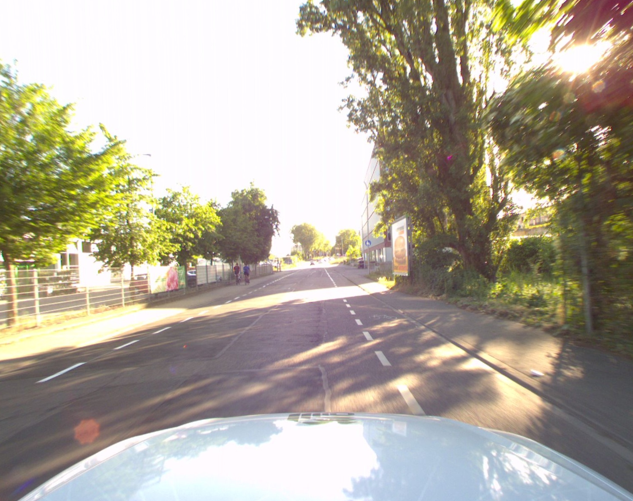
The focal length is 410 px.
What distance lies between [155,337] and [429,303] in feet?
29.0

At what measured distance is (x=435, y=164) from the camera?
18.8m

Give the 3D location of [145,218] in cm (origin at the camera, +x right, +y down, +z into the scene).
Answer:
(-763, -138, 1826)

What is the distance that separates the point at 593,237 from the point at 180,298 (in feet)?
66.6

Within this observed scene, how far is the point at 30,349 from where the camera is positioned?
919 cm

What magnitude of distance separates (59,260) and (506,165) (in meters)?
13.5

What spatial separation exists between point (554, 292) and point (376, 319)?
14.7 feet

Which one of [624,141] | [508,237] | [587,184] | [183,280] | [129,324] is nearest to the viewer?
[624,141]

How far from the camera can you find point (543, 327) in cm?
783

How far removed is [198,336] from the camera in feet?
30.0

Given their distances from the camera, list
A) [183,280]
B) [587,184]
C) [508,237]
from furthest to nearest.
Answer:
[183,280], [508,237], [587,184]

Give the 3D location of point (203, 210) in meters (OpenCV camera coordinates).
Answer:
(-7.65, -2.65, 27.64)

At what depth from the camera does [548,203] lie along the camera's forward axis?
725cm

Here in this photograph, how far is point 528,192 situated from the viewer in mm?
7568

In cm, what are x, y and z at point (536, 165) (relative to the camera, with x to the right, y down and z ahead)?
(388, -146, 725)

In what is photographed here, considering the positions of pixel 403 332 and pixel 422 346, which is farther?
pixel 403 332

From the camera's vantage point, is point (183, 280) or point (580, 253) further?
point (183, 280)

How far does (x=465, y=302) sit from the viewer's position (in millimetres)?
12309

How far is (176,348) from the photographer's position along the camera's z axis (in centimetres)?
778

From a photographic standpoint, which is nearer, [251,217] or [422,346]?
[422,346]

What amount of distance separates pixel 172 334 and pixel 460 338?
6551 mm

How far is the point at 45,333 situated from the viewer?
11.4 metres

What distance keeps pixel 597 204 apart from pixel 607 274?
111cm
